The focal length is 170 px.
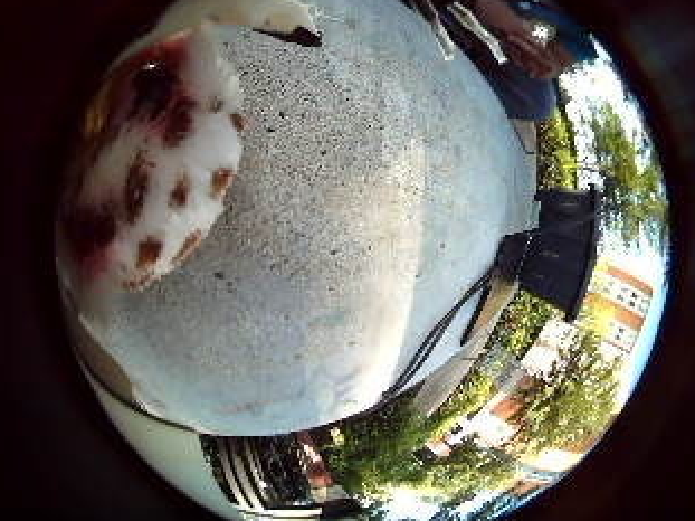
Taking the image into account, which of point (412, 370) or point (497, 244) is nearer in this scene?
point (412, 370)

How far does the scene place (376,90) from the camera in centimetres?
7.2

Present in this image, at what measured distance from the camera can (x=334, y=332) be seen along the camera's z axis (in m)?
0.124

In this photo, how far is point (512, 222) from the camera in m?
0.256

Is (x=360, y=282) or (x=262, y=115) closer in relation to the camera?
(x=262, y=115)

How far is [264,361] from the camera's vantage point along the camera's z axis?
10.8 centimetres

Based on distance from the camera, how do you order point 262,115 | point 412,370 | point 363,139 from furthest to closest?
point 412,370 → point 363,139 → point 262,115

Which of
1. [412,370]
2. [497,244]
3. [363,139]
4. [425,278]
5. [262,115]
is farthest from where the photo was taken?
[497,244]

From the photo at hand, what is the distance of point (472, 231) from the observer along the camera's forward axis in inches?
6.59

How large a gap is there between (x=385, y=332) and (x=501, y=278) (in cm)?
30.2

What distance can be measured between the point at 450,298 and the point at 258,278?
209 millimetres

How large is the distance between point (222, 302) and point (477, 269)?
0.939 ft

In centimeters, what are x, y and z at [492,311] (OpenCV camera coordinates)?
(36.4, 14.6, 33.1)

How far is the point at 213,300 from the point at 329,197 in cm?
8.7

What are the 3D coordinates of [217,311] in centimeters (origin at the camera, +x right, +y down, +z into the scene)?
(-7.5, 3.2, 8.2)

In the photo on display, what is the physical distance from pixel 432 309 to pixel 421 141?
0.171m

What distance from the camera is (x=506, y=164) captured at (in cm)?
18.1

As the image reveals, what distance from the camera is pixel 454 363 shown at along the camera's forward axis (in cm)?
205.4

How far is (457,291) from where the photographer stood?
194 millimetres

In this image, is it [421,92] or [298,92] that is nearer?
[298,92]

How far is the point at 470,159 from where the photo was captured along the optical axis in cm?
13.1

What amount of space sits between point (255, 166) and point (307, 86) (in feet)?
0.172

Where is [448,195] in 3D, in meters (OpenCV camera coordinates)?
(0.091, -0.057, 0.128)
